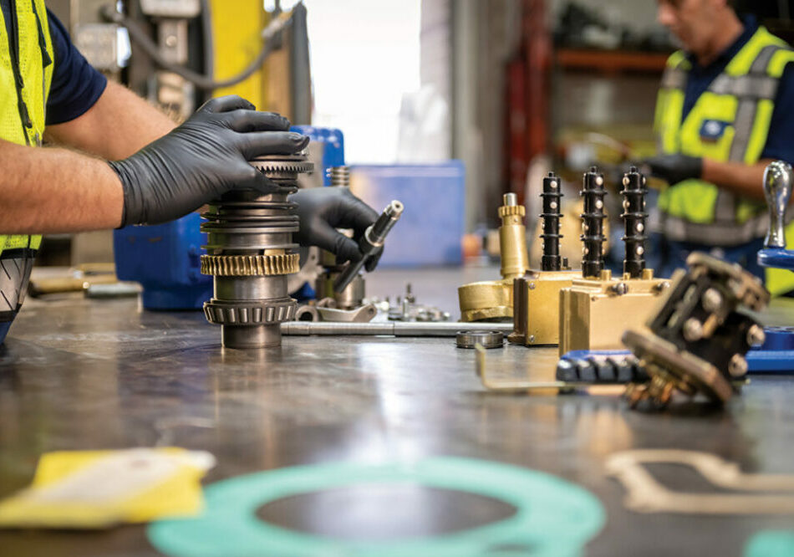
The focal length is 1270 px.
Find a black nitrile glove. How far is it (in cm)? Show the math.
Pixel: (202, 160)
Opposite edges: (124, 199), (287, 120)
Apparent size = sqrt((287 - 124)^2 + (199 - 120)^2) = 181 px
Physical size: about 17.3 cm
Depth = focal length * physical size / apparent size = 1270 * 17.3 / 181 = 121.4 cm
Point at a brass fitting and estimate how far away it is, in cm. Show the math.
Pixel: (510, 270)
Opposite edges: (480, 320), (521, 205)
Apparent size = sqrt((521 - 480)^2 + (320 - 205)^2) = 122 px
Physical size: about 13.6 cm
Depth = focal length * physical size / apparent size = 1270 * 13.6 / 122 = 141.6 cm
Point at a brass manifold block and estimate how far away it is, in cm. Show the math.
Pixel: (606, 309)
Opposite edges: (559, 332), (668, 279)
Apparent size = sqrt((668 - 559)^2 + (332 - 279)^2) = 121 px
Physical size: about 10.7 cm
Depth = focal length * physical size / apparent size = 1270 * 10.7 / 121 = 112.3 cm
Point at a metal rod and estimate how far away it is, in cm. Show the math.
Pixel: (388, 328)
Opposite edges: (281, 328), (511, 328)
Apparent size = 511 - 281 = 230 px
Physical size: about 25.2 cm
Depth = focal length * physical size / apparent size = 1270 * 25.2 / 230 = 139.1 cm
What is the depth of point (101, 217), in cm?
120.5
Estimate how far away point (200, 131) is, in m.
1.223
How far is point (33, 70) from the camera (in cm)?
139.9
